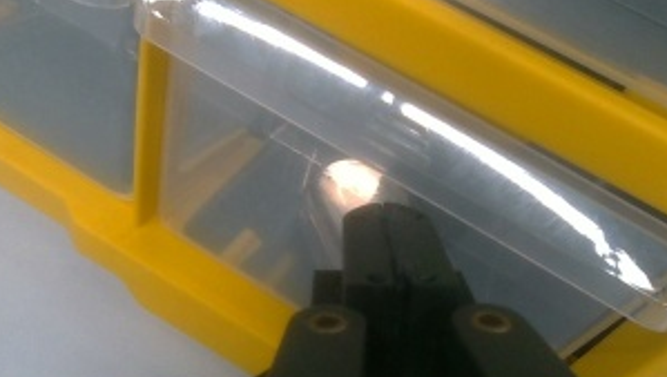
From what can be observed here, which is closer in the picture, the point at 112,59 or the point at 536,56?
the point at 536,56

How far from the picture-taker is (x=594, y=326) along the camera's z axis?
3.43 inches

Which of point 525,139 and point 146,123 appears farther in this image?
point 146,123

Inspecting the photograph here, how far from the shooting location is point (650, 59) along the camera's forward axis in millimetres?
76

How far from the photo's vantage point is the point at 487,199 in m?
0.087

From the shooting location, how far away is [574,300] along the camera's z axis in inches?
3.32

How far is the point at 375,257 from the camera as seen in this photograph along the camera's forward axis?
0.083 metres

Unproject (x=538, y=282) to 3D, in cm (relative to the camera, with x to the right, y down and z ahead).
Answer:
(3.6, 1.6, 8.4)

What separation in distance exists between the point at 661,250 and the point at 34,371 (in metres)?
0.152

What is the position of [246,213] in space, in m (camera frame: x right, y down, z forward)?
(-0.024, 0.007, 0.133)

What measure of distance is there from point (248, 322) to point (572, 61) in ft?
0.339

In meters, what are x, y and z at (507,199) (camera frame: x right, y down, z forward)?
(0.031, 0.002, 0.086)

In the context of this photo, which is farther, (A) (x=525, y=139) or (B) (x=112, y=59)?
(B) (x=112, y=59)

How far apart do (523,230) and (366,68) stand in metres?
0.041

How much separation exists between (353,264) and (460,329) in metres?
0.021

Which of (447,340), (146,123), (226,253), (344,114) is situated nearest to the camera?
(447,340)

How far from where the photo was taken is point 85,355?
139 mm

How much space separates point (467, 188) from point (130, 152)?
10.0 cm

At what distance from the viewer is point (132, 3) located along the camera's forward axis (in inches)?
3.92

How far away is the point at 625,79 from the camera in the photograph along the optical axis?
0.075 meters

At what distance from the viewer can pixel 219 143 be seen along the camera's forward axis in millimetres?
123

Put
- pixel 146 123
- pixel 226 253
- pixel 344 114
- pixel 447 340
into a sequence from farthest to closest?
pixel 226 253 → pixel 146 123 → pixel 344 114 → pixel 447 340

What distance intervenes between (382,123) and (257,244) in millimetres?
63
